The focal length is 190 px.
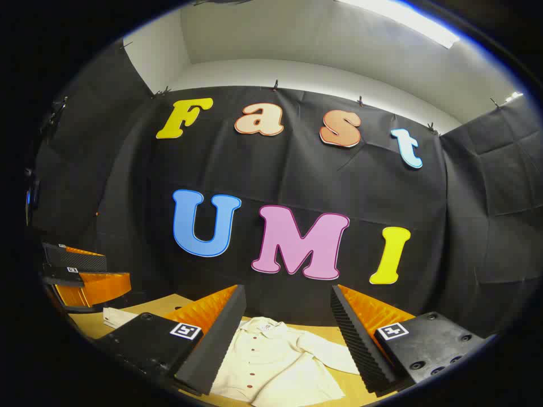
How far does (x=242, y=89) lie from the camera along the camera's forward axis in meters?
0.899

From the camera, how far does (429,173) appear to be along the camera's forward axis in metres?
0.697

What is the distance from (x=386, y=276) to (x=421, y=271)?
23.5 centimetres

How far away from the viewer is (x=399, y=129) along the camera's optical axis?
793 millimetres

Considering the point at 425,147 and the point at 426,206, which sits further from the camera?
the point at 425,147

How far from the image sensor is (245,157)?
2.615ft

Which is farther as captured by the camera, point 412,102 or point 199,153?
point 412,102

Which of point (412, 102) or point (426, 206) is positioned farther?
point (412, 102)

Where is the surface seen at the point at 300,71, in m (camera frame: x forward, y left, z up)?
(1.046, -0.191, 1.175)

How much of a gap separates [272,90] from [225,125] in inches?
16.62

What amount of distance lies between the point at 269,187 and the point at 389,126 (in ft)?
2.664

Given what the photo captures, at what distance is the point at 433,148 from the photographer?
740 mm

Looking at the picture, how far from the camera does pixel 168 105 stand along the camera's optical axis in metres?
0.871

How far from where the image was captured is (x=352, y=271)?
65.7 centimetres

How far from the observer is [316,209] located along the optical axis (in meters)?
0.710

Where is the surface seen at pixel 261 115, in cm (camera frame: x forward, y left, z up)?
(86.8, 6.6, 53.8)

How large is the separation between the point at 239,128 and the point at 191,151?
276 mm
